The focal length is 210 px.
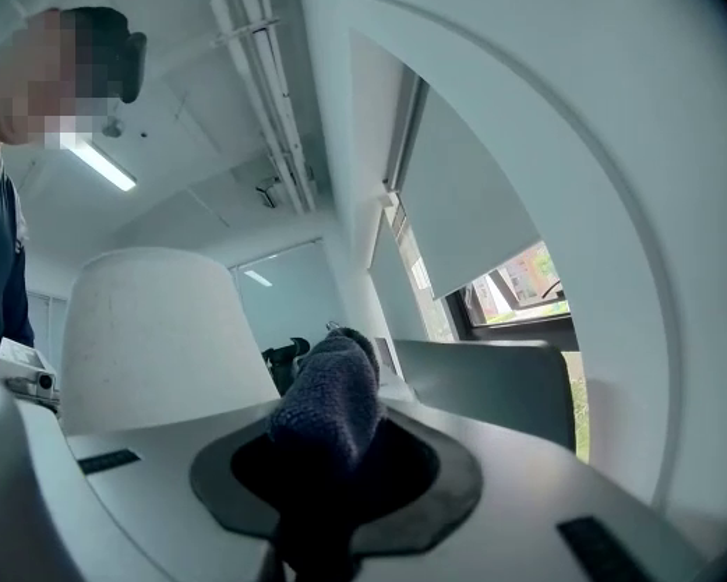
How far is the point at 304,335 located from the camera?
2514 mm

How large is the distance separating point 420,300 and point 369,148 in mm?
794

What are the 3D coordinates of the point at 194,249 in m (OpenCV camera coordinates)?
(-2.560, -0.656, 2.620)

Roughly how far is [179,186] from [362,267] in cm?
312.3

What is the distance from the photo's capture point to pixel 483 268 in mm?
576

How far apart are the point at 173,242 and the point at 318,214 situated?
2.46 m

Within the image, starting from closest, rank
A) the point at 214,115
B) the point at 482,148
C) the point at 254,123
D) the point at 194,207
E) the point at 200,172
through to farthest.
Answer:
the point at 482,148
the point at 214,115
the point at 254,123
the point at 200,172
the point at 194,207

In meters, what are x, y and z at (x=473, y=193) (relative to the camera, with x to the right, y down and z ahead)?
(0.301, -0.263, 0.514)

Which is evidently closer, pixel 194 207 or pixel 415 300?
pixel 415 300

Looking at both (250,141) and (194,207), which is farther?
(194,207)

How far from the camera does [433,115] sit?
0.53 metres

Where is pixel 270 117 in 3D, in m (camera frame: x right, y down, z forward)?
(-0.761, -1.476, 1.388)

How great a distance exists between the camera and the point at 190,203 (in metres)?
2.71

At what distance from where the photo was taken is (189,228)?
2664 mm

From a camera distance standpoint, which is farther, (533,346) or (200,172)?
(200,172)

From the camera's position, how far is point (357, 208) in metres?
1.26

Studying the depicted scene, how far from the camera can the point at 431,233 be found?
0.84 m

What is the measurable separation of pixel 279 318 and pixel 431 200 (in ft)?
7.63

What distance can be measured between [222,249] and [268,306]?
1150 mm

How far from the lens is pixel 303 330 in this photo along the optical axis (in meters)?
2.53

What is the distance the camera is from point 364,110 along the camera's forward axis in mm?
623

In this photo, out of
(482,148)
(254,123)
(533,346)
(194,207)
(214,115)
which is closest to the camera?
(533,346)

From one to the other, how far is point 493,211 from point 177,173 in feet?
12.36
